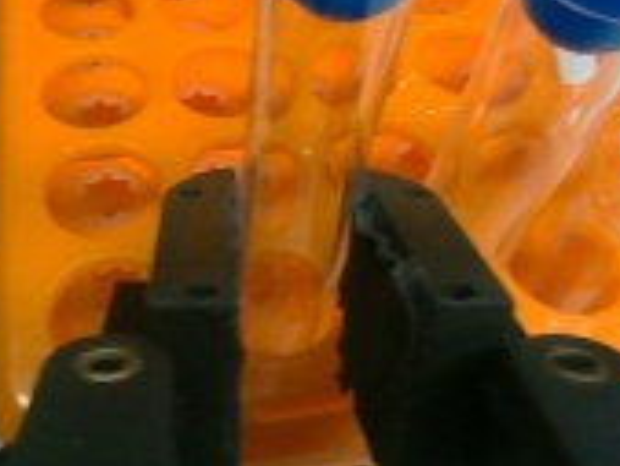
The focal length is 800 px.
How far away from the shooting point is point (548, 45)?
69 millimetres

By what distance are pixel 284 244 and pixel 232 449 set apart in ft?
0.072

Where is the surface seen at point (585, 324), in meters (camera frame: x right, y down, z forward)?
(0.039, 0.013, 0.119)

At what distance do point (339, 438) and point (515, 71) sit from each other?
47mm

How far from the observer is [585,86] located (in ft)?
0.233

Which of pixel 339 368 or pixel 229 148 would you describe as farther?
pixel 229 148

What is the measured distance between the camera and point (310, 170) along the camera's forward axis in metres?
0.076

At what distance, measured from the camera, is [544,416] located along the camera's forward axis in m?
0.067

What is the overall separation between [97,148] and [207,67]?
0.091ft

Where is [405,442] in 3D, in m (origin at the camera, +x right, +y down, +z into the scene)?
(0.009, 0.021, 0.081)

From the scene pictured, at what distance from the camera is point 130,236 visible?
121 mm

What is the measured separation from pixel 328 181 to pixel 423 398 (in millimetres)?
23

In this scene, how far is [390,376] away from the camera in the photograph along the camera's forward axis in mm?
82

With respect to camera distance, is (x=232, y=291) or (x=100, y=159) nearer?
(x=232, y=291)

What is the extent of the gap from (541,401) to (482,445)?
0.014 m

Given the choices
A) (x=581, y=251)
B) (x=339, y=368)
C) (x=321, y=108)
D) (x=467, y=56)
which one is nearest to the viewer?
(x=321, y=108)

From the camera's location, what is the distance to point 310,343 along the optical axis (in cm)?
9.3

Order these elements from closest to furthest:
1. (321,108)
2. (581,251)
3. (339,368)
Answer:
(321,108) < (339,368) < (581,251)

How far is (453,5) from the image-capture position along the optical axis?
0.535ft

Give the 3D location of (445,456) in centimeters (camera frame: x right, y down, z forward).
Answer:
(1.3, 2.2, 8.2)

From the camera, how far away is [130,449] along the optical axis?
6.1 cm

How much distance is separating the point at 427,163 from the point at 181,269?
0.059 metres

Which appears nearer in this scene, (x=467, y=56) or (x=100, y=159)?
(x=100, y=159)
